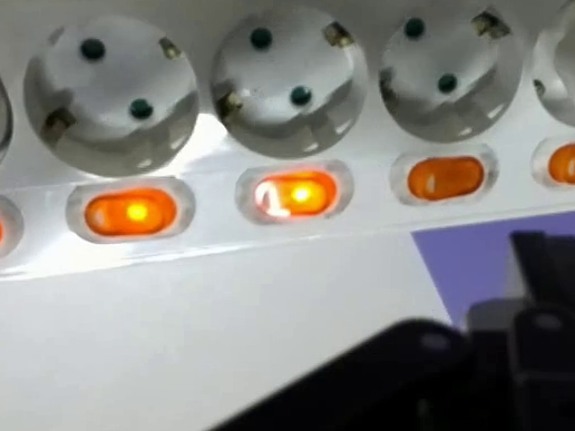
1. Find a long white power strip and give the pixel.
(210, 201)
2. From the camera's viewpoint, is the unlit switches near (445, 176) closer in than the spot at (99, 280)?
Yes.
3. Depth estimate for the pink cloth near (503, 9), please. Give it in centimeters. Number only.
Can't see any pink cloth.
